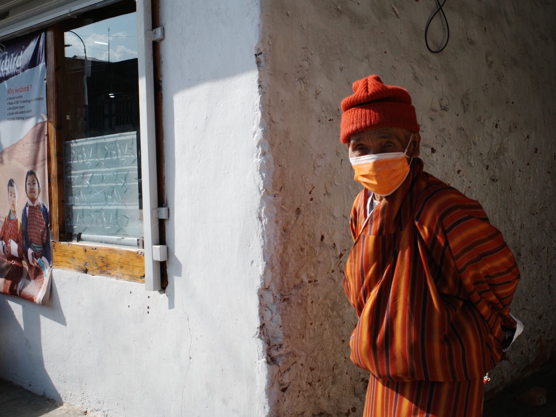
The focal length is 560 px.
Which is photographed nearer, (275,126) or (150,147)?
(275,126)

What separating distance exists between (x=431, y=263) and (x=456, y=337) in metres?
0.22

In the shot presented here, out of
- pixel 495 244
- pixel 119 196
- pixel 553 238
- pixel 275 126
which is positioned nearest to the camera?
pixel 495 244

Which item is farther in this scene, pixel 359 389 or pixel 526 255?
pixel 526 255

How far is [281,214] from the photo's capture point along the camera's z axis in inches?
94.7

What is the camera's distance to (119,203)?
3.37 meters

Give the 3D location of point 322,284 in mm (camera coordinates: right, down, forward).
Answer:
(210, 353, 2594)

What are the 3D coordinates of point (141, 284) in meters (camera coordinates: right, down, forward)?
(-0.73, 0.41, 3.05)

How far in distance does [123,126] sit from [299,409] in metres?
1.89

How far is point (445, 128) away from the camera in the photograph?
315 centimetres

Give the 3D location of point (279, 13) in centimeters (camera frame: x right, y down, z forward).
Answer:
(1, -83, 237)

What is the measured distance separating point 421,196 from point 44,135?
9.47 ft

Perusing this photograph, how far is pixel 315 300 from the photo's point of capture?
8.42 ft

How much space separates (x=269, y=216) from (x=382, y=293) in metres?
0.83

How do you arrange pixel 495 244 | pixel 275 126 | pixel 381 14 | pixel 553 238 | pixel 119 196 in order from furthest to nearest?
pixel 553 238 → pixel 119 196 → pixel 381 14 → pixel 275 126 → pixel 495 244

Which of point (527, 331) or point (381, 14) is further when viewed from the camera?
point (527, 331)

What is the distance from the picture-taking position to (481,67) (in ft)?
11.3

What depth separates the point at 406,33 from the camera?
116 inches

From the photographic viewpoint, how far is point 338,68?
8.55 feet

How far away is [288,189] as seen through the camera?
7.98ft

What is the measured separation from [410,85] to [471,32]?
754 millimetres

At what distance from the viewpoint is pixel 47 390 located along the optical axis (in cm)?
382

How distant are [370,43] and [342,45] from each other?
0.68ft
